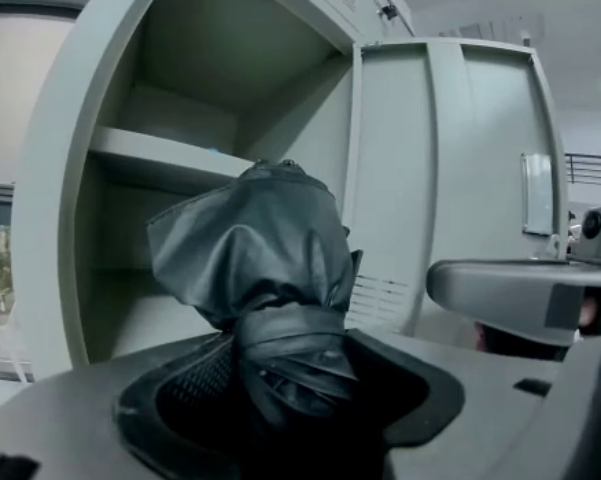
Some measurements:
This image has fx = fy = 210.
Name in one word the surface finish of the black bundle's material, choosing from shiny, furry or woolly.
shiny
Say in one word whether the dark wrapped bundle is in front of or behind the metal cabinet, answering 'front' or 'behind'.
front
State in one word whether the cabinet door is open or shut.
open
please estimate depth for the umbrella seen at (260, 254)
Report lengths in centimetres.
8.3 centimeters
